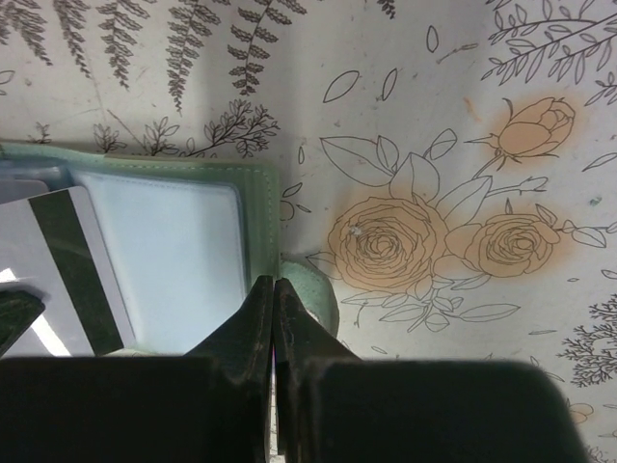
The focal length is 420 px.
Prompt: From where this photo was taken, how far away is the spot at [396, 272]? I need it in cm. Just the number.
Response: 15.5

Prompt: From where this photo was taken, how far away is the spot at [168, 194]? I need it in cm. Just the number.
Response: 13.8

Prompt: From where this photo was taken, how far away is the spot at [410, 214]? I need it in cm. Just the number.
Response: 14.1

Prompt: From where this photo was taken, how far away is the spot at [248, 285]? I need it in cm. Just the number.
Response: 15.2

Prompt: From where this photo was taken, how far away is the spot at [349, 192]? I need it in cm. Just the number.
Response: 13.9

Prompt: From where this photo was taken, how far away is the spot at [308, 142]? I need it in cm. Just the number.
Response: 13.1

